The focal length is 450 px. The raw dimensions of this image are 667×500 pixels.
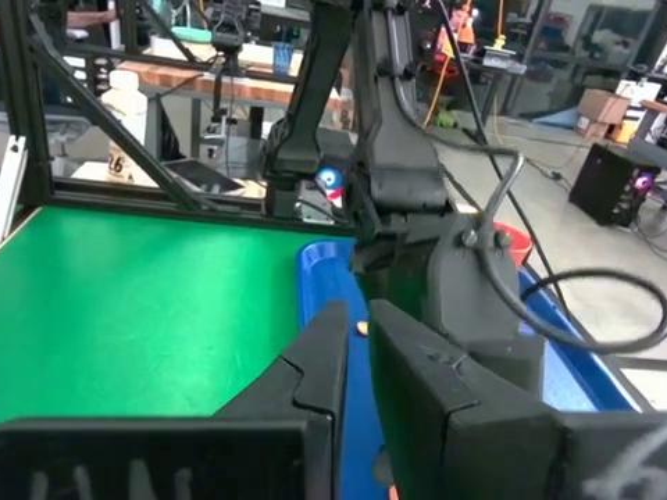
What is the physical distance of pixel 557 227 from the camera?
309.7 cm

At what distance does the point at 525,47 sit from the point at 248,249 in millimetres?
4918

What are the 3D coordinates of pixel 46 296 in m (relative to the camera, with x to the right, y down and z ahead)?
(-0.325, 0.053, 0.501)

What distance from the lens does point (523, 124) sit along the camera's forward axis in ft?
17.290

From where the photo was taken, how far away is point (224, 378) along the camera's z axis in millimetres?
446

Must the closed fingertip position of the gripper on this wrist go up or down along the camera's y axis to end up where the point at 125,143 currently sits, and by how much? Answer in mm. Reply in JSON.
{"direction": "up", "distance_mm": 170}

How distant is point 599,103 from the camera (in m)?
4.982

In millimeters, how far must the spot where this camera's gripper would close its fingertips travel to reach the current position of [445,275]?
127

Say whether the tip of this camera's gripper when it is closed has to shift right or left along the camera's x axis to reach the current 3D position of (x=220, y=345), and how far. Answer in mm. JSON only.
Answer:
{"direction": "left", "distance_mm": 130}

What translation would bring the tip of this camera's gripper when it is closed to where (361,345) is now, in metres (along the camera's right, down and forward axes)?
(0.024, 0.089, 0.398)

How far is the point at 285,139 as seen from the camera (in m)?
0.605

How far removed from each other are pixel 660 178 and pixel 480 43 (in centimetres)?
195.0

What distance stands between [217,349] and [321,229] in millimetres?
297

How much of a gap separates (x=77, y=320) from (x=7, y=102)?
33.0cm

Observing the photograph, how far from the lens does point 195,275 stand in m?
0.580

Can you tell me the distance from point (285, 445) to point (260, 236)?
662 millimetres

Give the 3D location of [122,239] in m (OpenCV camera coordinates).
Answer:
(-0.293, -0.015, 0.619)

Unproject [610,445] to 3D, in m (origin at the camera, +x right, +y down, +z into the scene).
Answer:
(0.021, 0.015, 0.035)

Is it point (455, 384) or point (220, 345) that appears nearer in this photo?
point (455, 384)

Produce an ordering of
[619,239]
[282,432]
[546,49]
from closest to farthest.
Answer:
[282,432], [619,239], [546,49]

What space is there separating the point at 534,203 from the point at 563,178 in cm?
77.5

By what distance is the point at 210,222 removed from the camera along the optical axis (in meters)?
0.694

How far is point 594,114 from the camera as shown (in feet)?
16.520

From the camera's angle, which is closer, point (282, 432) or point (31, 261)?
point (282, 432)

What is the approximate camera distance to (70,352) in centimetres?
44.1

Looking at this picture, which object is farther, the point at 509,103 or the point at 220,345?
the point at 509,103

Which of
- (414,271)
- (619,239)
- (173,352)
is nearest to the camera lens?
(414,271)
